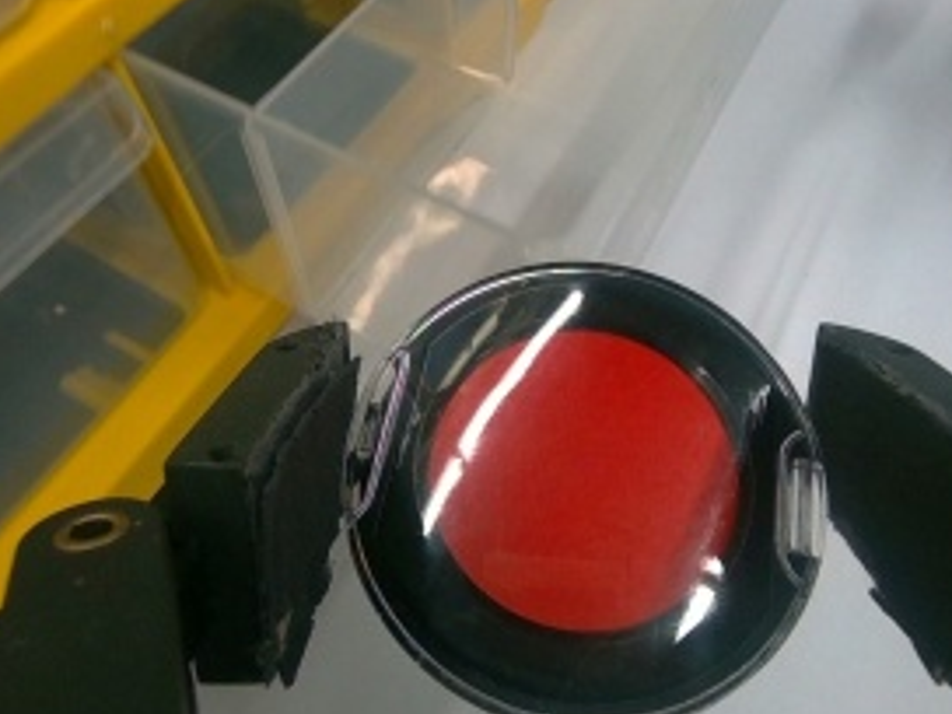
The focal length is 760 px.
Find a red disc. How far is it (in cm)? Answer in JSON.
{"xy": [582, 488], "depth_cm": 8.4}
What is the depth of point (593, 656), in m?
0.077
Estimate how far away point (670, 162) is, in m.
0.160
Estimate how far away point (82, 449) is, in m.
0.189
